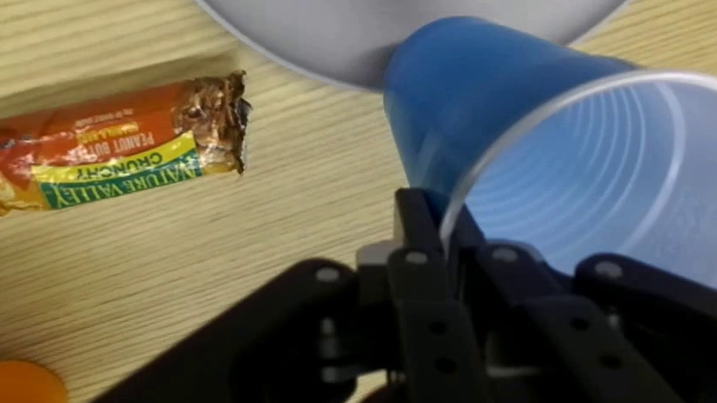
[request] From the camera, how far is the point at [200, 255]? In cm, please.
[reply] 31.5 cm
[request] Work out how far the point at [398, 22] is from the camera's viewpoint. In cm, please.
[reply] 27.6 cm
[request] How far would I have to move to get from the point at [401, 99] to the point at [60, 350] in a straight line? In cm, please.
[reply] 22.8 cm
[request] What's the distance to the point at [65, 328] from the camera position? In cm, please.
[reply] 31.6 cm
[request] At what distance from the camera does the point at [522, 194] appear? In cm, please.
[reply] 22.7 cm
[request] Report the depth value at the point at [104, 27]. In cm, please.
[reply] 25.1 cm
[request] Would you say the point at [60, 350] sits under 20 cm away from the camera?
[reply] no
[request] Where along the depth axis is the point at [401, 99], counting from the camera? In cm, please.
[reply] 21.8 cm
